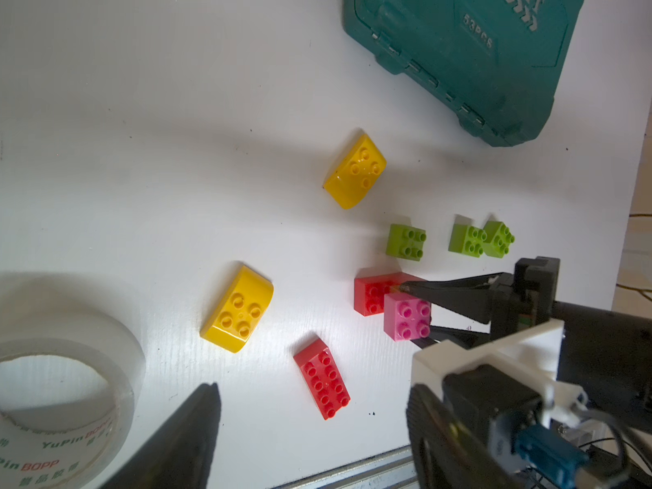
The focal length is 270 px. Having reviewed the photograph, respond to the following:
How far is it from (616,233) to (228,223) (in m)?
0.677

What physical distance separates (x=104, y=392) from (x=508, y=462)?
0.819 ft

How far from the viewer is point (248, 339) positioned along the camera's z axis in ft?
0.779

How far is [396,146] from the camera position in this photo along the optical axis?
28.3 cm

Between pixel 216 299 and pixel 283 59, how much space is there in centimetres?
19.3

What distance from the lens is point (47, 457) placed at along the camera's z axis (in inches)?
6.50

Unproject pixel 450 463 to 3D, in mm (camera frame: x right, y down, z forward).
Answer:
(30, 50, 68)

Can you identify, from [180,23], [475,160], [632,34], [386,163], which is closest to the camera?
[180,23]

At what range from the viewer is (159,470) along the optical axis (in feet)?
0.195

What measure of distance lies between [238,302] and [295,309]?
60mm

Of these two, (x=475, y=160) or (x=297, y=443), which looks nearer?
(x=297, y=443)

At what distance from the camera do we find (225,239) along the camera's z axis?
0.219m

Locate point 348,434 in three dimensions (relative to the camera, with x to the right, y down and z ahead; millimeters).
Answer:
(24, 194, 299)

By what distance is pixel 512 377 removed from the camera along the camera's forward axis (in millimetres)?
125

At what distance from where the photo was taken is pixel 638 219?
1.924 feet

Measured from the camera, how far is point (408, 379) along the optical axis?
1.080ft

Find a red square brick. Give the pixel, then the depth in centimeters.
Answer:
(371, 291), 26.5 centimeters

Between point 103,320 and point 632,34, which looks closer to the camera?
point 103,320
